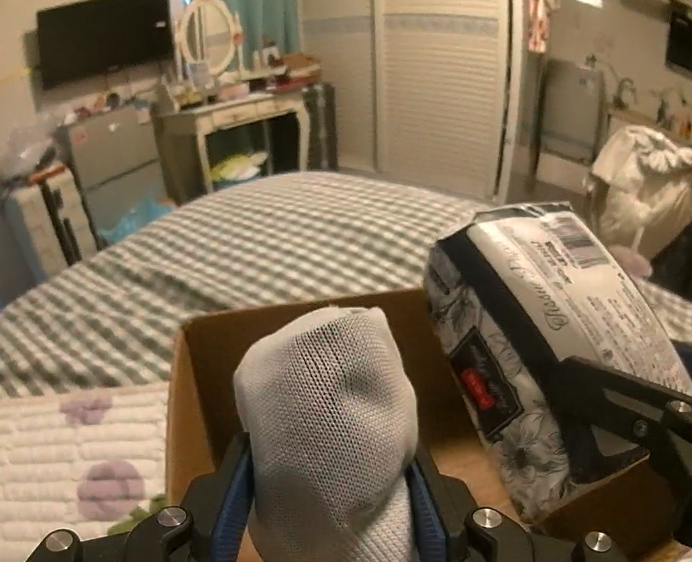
**What depth does the camera see the grey checked bedspread at (266, 238) at?
(A) 16.8 inches
(B) 25.6 inches
(C) 11.0 inches**
A

**What depth does the camera see the open cardboard box at (203, 351) at?
(A) 11.6 inches
(B) 18.8 inches
(C) 30.4 inches
(D) 7.2 inches**
D

**What depth does the camera see the grey-white sock at (335, 427) at?
(A) 3.3 inches
(B) 2.3 inches**
A

**What depth does the camera see point (79, 320) at?
(A) 19.6 inches
(B) 11.7 inches**
B

**What depth does the camera see point (251, 202) at?
(A) 20.2 inches
(B) 89.5 inches
(C) 42.6 inches**
A

**What depth does the camera see point (529, 369) at?
(A) 1.0 inches
(B) 2.7 inches
(C) 4.3 inches
(D) 1.7 inches**
C

